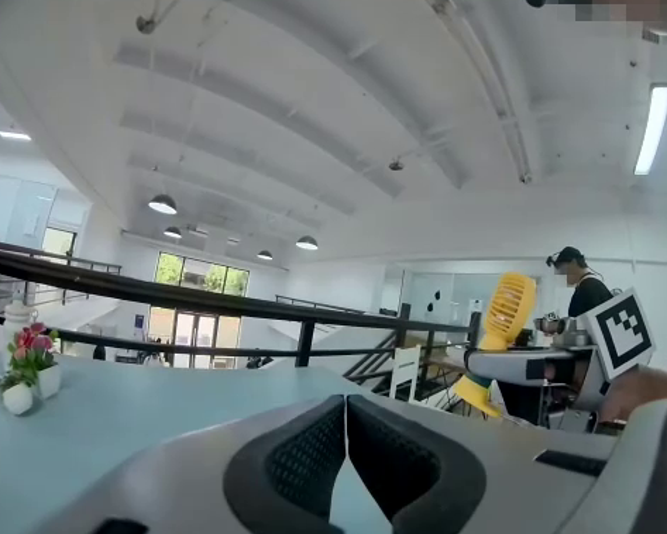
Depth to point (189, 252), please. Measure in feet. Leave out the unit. 20.0
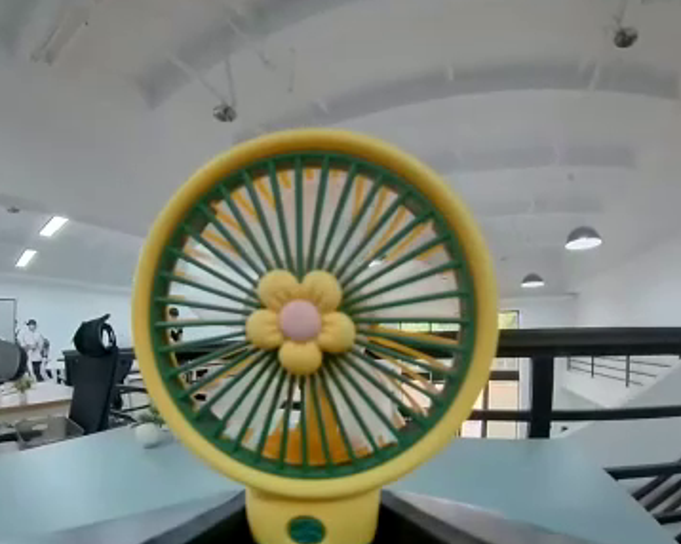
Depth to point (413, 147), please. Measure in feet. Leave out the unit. 13.6
